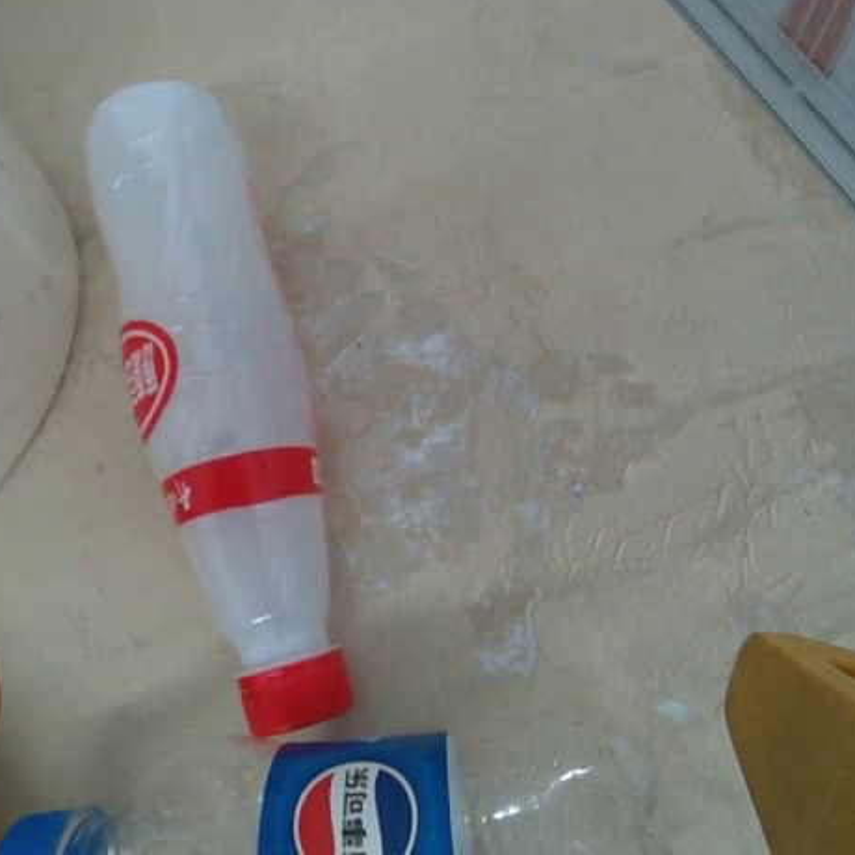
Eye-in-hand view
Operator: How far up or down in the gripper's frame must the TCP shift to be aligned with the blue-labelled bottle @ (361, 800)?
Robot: down by 7.4 centimeters
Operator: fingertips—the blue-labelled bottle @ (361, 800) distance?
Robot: 8.1 centimeters
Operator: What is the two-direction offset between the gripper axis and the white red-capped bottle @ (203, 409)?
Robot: left by 4.5 centimeters and down by 2.1 centimeters
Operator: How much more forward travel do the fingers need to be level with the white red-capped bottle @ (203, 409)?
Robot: 11.3 centimeters
